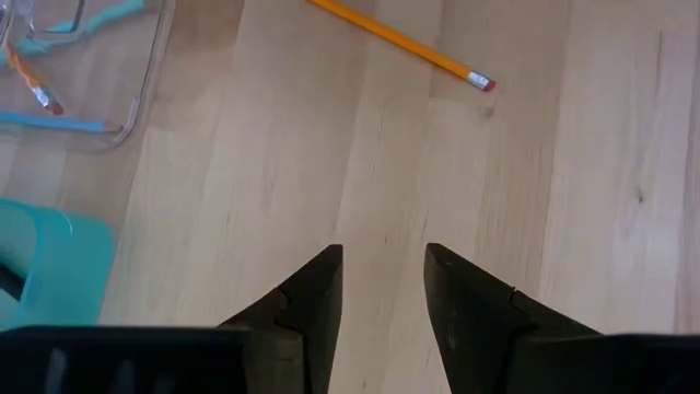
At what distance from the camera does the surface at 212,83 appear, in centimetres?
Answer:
Approx. 24.3 cm
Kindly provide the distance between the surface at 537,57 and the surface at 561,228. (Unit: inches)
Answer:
Approx. 4.8 in
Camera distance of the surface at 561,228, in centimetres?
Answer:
Approx. 23.9 cm
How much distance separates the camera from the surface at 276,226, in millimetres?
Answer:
Approx. 234 mm
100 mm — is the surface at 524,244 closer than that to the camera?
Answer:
No
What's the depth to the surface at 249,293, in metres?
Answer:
Approx. 0.228 m
